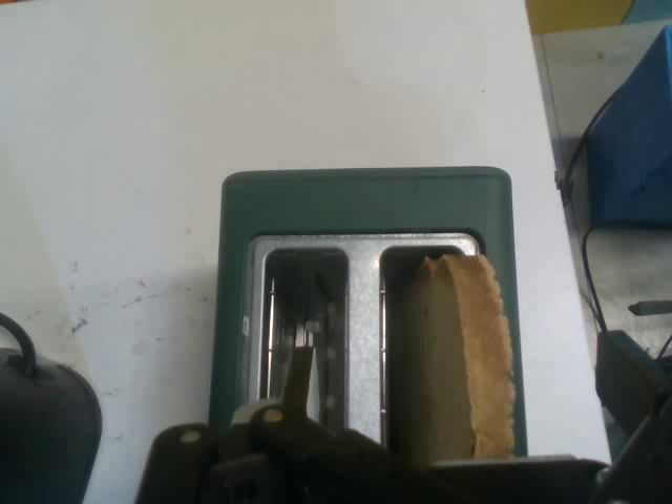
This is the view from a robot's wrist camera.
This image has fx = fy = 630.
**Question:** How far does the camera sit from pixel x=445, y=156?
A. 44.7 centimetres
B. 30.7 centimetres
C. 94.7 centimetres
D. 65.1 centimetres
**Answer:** A

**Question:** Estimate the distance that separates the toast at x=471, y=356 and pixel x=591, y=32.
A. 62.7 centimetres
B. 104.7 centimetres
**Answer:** B

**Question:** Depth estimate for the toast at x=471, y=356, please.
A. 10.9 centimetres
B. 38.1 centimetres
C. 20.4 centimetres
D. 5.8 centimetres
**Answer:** C

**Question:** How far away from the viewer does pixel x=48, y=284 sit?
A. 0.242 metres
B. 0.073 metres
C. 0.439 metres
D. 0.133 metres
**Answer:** C

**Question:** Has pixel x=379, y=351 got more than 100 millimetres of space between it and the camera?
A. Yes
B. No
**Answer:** A

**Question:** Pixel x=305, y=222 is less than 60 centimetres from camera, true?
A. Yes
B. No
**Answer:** A

